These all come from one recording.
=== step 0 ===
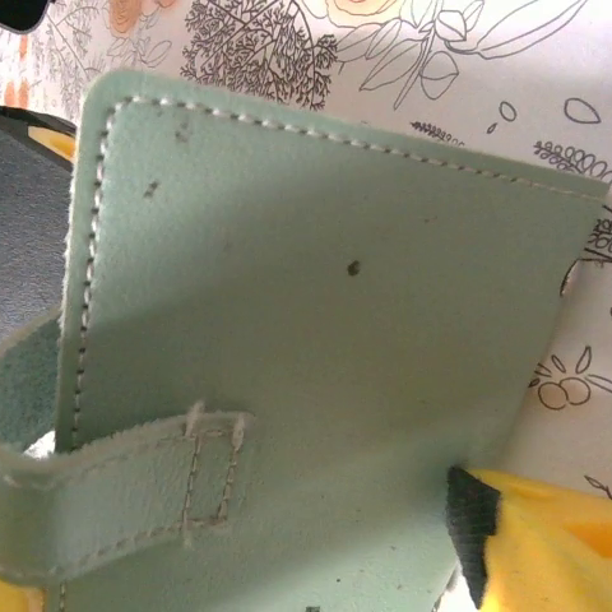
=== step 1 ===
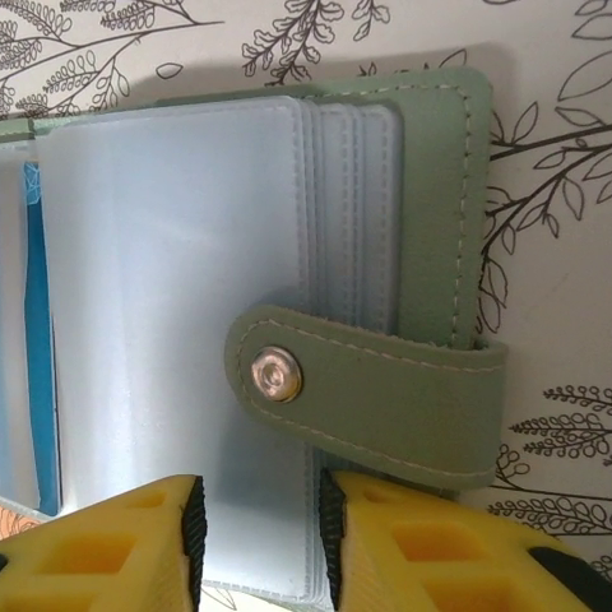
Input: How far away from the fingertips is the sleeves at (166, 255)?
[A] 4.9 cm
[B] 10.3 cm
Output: [A] 4.9 cm
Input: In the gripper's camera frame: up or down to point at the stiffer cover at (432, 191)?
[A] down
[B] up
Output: [B] up
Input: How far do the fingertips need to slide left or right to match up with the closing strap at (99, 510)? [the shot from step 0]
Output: left: 1.9 cm
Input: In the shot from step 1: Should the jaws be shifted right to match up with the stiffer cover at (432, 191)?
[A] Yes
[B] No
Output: [A] Yes
